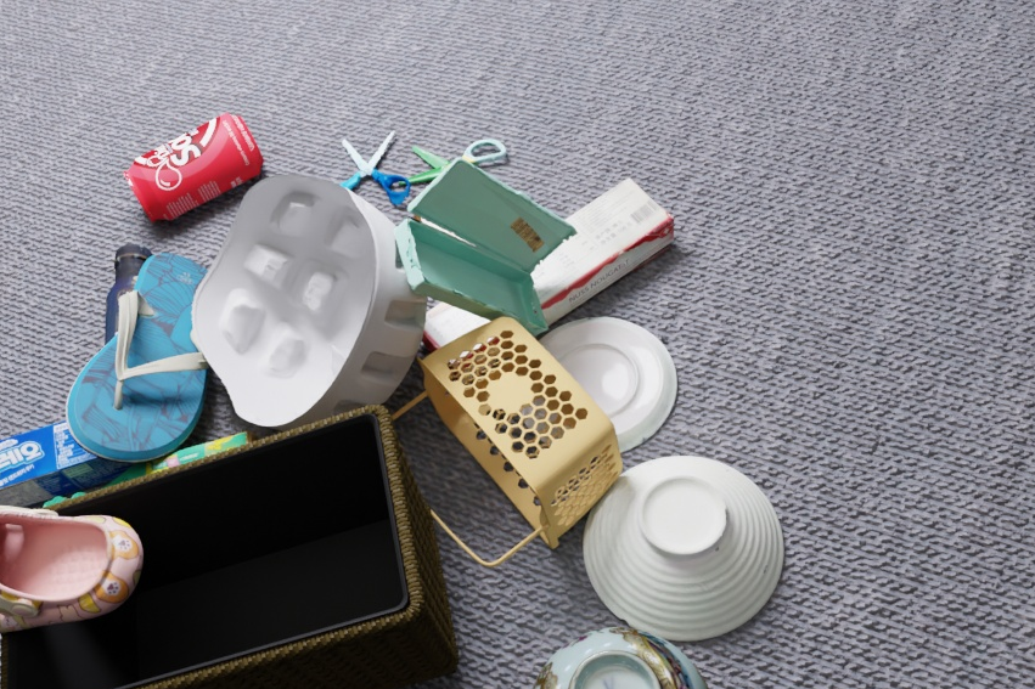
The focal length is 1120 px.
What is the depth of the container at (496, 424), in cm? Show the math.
Edge pixels: (420, 361), (575, 524)
Actual size ≈ 20.1 cm
Size in pixels = sqrt((575 - 420)^2 + (524 - 361)^2) = 225 px
Depth = focal length * actual size / size in pixels = 1120 * 20.1 / 225 = 100.1 cm
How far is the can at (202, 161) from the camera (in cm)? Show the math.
Edge pixels: (136, 198), (254, 138)
Actual size ≈ 14.8 cm
Size in pixels = sqrt((254 - 136)^2 + (198 - 138)^2) = 132 px
Depth = focal length * actual size / size in pixels = 1120 * 14.8 / 132 = 125.6 cm
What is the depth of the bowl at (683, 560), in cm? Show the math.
Edge pixels: (582, 546), (784, 546)
Actual size ≈ 17.5 cm
Size in pixels = 784 - 582 = 202 px
Depth = focal length * actual size / size in pixels = 1120 * 17.5 / 202 = 97.0 cm
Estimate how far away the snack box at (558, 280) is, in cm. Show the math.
Edge pixels: (430, 348), (654, 201)
Actual size ≈ 27.1 cm
Size in pixels = sqrt((654 - 430)^2 + (348 - 201)^2) = 268 px
Depth = focal length * actual size / size in pixels = 1120 * 27.1 / 268 = 113.3 cm
